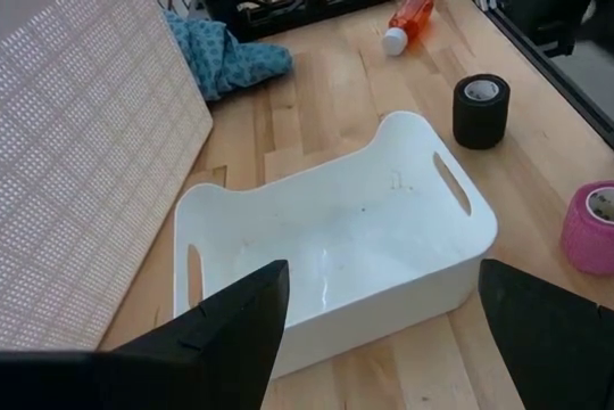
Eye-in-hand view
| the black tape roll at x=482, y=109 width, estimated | 5 cm |
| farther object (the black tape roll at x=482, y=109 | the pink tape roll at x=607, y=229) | the black tape roll |
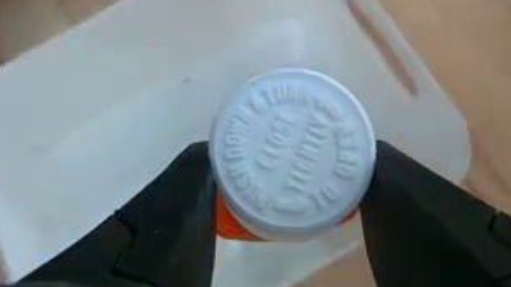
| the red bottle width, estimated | 3 cm |
